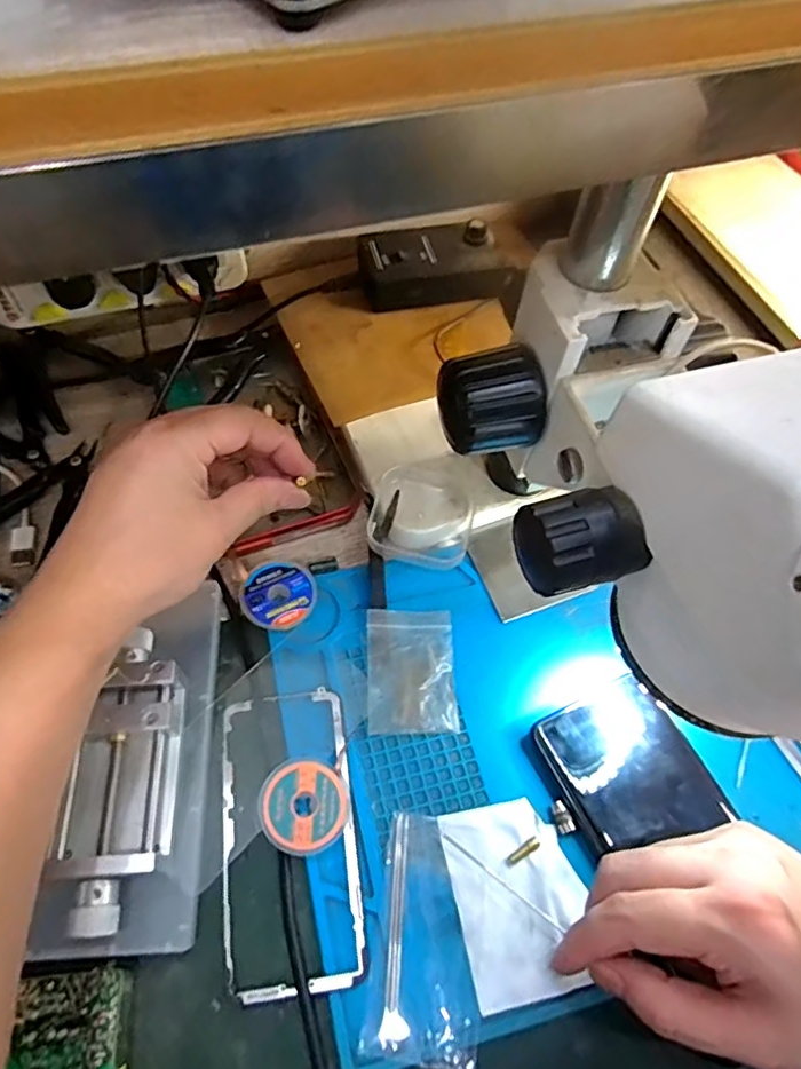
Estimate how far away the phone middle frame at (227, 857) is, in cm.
32.9
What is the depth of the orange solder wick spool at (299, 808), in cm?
33.1
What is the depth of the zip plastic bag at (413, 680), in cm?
37.4
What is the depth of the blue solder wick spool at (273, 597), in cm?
39.0
